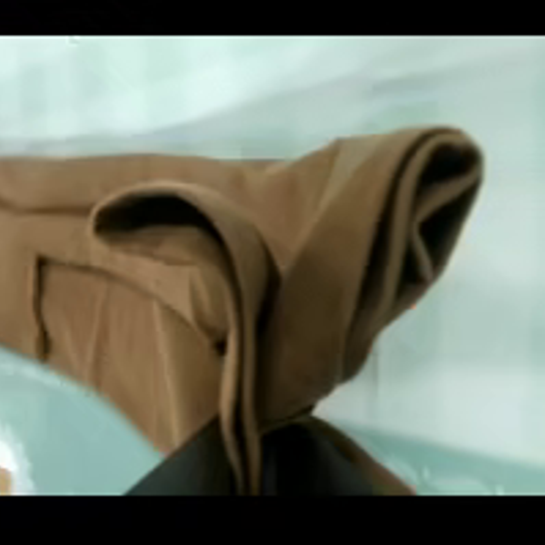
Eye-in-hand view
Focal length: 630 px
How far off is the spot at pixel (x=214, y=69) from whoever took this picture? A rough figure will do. Approx. 0.36 m.
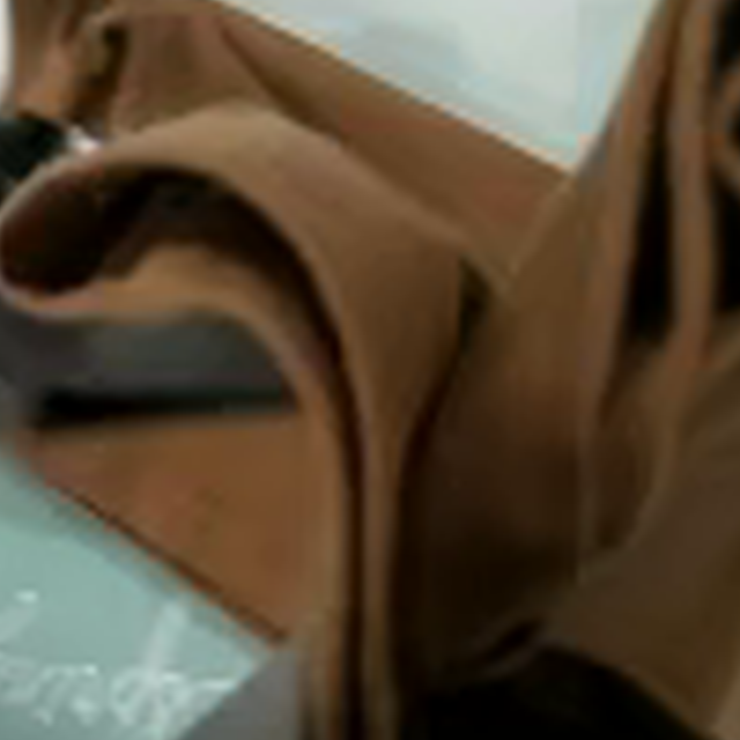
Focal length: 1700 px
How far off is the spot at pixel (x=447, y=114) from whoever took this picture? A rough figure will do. Approx. 0.52 m.
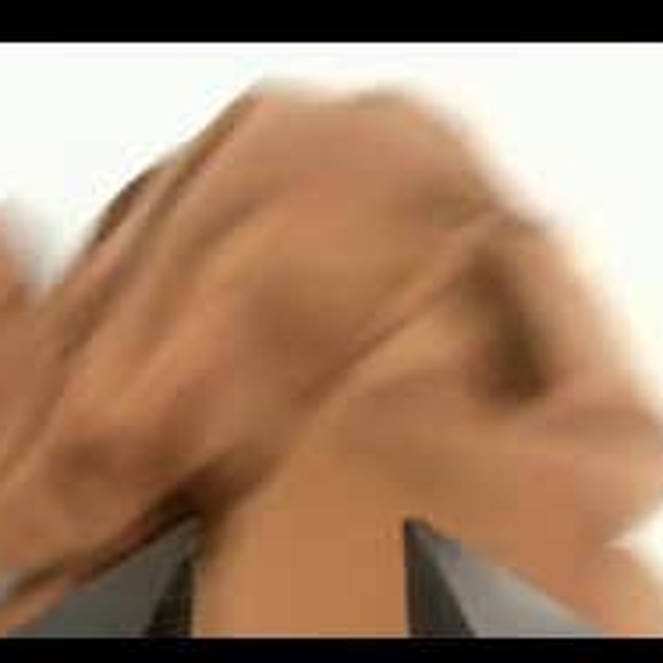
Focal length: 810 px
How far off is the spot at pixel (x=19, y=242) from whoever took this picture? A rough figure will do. Approx. 0.35 m.
